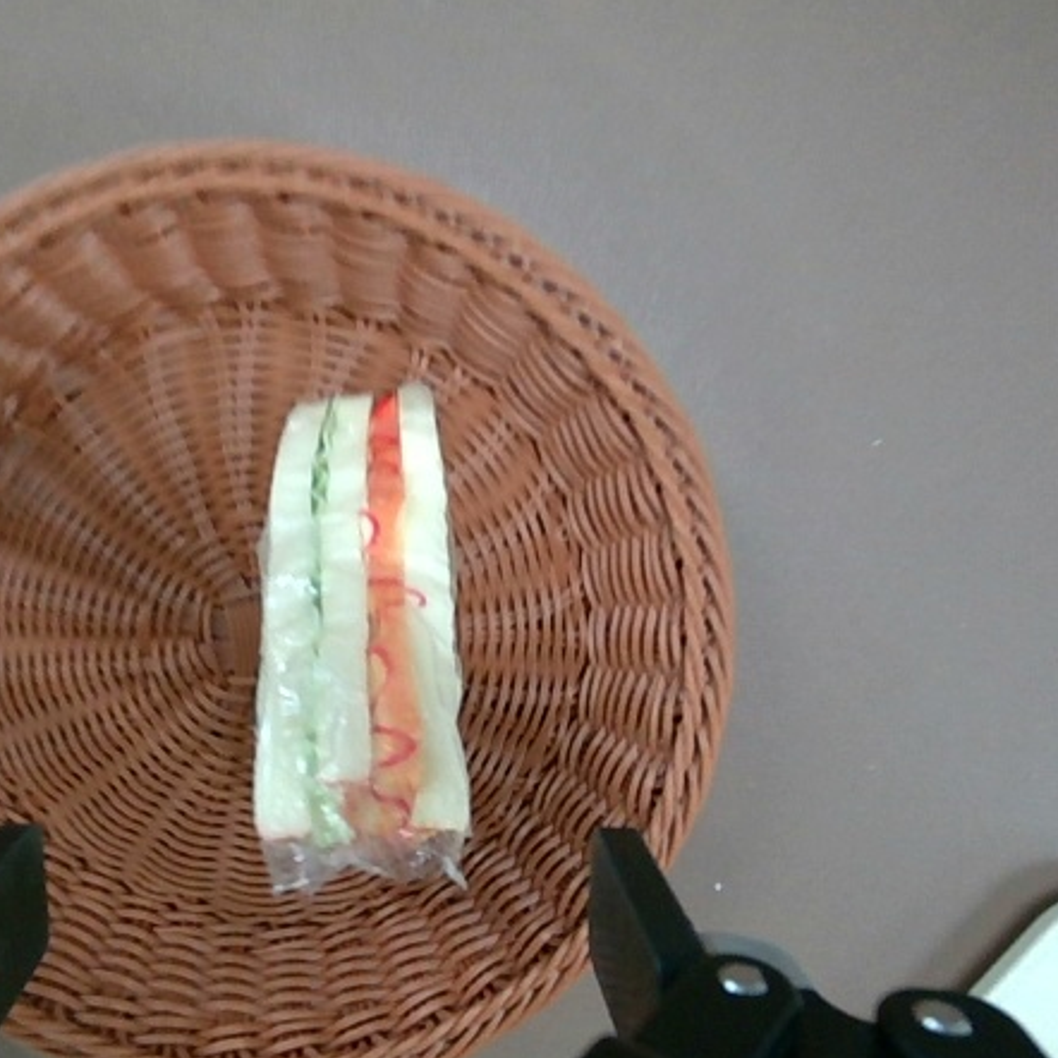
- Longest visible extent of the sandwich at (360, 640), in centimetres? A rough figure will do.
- Approximately 14 cm.
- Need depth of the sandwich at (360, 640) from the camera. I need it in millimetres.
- Approximately 253 mm.
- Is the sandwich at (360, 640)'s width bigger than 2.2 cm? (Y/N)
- Y.
